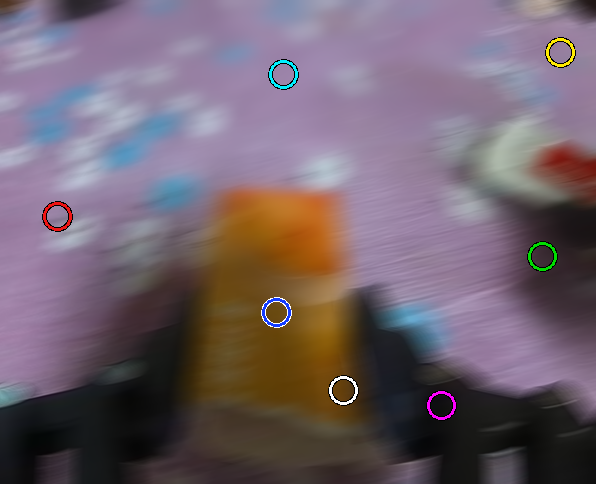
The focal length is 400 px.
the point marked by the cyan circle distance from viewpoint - 25.5 centimeters
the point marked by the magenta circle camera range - 7.4 centimeters
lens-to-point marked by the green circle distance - 18.6 centimeters
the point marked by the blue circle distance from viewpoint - 11.2 centimeters
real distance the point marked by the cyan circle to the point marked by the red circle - 17.3 centimeters
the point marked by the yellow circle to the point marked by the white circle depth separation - 26.7 centimeters
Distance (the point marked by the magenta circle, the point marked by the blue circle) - 5.5 centimeters
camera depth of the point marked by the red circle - 16.9 centimeters
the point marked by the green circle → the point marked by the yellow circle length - 35.1 centimeters
